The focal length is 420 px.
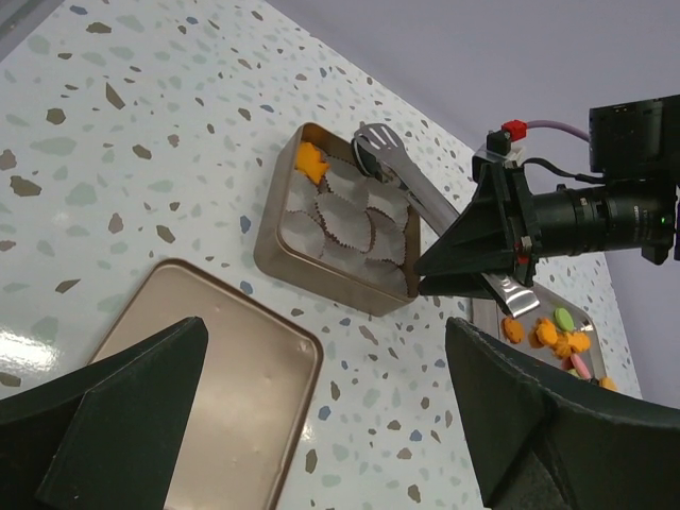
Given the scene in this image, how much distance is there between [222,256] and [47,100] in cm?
21.2

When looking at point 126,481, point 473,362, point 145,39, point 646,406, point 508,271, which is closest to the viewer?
point 646,406

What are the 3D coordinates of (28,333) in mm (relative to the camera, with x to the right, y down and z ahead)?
(-233, 55, 299)

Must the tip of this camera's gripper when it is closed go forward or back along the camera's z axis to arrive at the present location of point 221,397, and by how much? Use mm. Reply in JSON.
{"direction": "forward", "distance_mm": 209}

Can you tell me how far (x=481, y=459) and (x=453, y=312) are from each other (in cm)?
48.6

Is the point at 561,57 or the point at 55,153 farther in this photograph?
the point at 561,57

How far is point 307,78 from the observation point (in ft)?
2.01

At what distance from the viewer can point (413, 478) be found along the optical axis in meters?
0.43

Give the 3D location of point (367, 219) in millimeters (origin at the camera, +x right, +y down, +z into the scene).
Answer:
(26, -49, 523)

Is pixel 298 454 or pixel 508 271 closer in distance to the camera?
pixel 508 271

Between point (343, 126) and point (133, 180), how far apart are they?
1.054 feet

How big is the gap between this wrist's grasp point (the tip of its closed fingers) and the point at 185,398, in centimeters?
5.0

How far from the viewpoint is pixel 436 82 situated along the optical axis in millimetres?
744

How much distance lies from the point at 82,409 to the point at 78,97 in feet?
1.38

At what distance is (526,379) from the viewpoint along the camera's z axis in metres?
0.09

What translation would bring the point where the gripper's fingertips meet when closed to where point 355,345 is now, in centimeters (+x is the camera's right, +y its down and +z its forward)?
(1.8, 7.3, 31.5)

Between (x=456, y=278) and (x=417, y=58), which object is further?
(x=417, y=58)

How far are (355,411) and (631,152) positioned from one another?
0.34 meters

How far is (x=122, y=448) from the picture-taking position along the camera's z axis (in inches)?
3.63

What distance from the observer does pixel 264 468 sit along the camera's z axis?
0.35 m

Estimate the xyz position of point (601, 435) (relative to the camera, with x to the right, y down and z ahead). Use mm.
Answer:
(38, 26, 60)

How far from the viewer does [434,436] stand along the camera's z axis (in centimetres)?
47.5

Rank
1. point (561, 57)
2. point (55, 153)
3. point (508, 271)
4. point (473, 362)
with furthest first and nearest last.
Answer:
point (561, 57) > point (55, 153) > point (508, 271) > point (473, 362)

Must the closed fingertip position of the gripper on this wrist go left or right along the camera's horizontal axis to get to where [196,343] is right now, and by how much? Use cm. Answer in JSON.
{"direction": "left", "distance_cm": 4.2}

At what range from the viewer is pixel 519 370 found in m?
0.09

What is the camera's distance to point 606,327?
33.39 inches

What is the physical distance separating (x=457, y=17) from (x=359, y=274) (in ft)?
1.50
